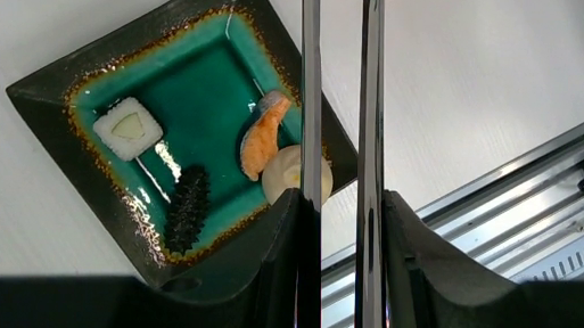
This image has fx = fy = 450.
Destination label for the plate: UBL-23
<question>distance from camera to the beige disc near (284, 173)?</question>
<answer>0.358 m</answer>
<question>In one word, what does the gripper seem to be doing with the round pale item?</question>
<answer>Grasping</answer>
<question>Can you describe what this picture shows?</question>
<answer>A gripper with two long metal fingers reaches over a square green plate with a dark rim, which holds several food-like items on a white surface.</answer>
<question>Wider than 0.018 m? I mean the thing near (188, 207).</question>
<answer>Yep</answer>
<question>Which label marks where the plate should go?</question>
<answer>The plate should go to UBL-23.</answer>
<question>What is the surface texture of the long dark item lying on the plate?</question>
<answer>bumpy and spiky</answer>
